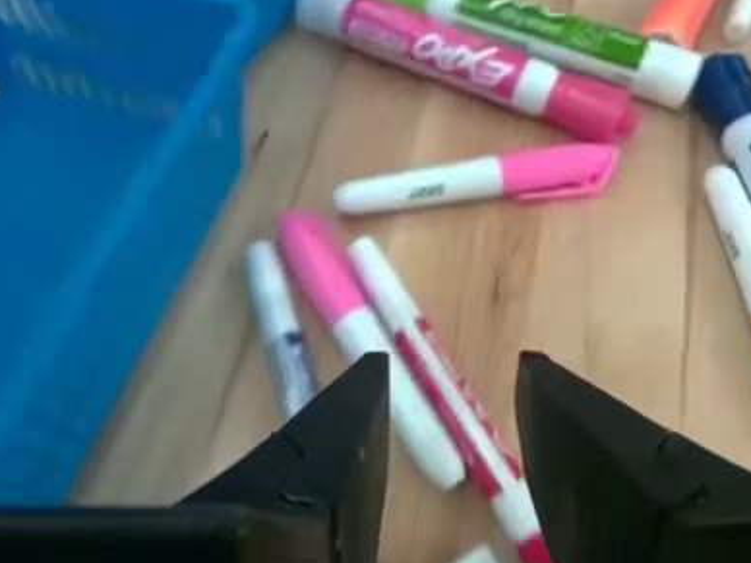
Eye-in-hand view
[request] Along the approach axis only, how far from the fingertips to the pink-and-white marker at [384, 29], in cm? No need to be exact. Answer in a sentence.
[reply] Along where the gripper points, the separation between its tips and the pink-and-white marker at [384, 29] is 13 centimetres.
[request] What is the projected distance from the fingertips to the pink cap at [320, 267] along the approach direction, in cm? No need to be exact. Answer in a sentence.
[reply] In the gripper's forward direction, the gap from the tips to the pink cap at [320, 267] measures 7 centimetres.
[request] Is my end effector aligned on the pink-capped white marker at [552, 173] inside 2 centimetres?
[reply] no
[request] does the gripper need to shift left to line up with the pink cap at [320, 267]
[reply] yes
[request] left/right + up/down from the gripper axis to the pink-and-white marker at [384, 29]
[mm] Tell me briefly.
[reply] Shift 16 millimetres to the left and 61 millimetres up.
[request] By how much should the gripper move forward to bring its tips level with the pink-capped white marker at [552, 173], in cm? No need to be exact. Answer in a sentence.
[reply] The pink-capped white marker at [552, 173] lies ahead of the gripper tips, along the gripper axis, by 9 centimetres.
